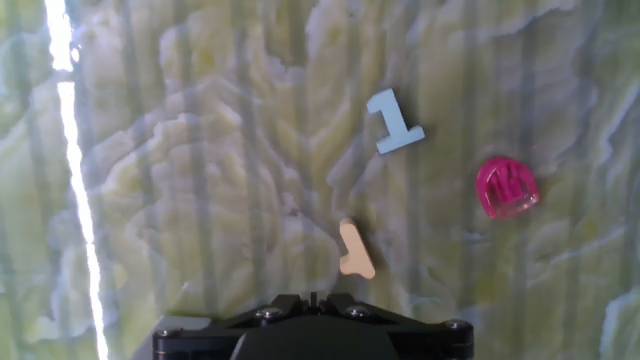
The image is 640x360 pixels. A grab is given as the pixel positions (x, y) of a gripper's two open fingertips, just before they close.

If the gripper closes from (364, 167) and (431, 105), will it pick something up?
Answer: Yes

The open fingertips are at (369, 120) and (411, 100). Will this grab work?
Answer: Yes

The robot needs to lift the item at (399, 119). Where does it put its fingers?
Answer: [[358, 147], [415, 103]]

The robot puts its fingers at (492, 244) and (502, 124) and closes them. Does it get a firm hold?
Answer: Yes

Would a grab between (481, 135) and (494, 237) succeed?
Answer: Yes

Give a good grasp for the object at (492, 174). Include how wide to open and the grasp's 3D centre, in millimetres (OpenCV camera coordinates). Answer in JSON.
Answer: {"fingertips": [[477, 225], [529, 148]], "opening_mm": 65, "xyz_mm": [129, 8, 324]}

